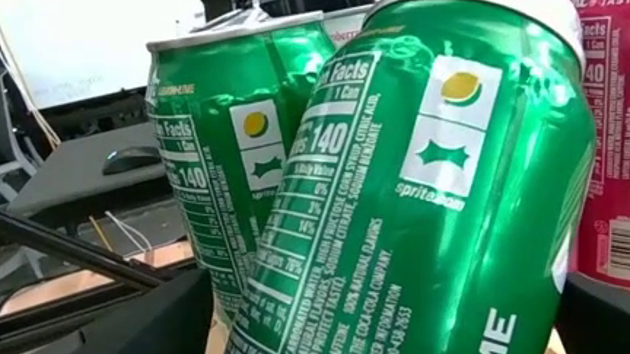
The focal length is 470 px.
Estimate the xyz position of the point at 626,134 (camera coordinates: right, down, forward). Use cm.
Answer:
(10.7, -1.5, 15.6)

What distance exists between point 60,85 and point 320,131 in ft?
10.495

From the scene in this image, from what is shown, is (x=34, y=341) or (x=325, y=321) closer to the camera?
(x=325, y=321)

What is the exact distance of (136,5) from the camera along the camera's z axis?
2.883 meters

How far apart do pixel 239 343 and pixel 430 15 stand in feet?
0.235

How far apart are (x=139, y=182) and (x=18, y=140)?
2.175 m

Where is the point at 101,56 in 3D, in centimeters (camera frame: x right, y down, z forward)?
(-124.3, -70.4, 290.0)

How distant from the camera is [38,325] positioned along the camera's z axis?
0.588 meters

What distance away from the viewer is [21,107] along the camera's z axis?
9.217 feet

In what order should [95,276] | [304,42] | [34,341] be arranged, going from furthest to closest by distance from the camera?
[95,276] > [34,341] > [304,42]

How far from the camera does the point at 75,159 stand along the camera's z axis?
118.1 cm

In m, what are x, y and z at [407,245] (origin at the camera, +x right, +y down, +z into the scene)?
(0.015, 0.011, 0.077)

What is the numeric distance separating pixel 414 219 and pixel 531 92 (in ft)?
0.106

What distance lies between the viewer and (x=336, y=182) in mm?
84

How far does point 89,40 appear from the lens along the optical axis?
286.4cm

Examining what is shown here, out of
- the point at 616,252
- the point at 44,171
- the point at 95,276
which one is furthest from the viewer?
the point at 44,171

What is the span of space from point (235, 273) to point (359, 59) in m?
0.074

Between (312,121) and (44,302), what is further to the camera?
(44,302)

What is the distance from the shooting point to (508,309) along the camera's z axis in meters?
0.076

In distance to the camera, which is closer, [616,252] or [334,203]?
[334,203]

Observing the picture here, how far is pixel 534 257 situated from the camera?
80 millimetres

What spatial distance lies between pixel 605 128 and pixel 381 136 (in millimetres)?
118

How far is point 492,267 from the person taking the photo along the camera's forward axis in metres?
0.077
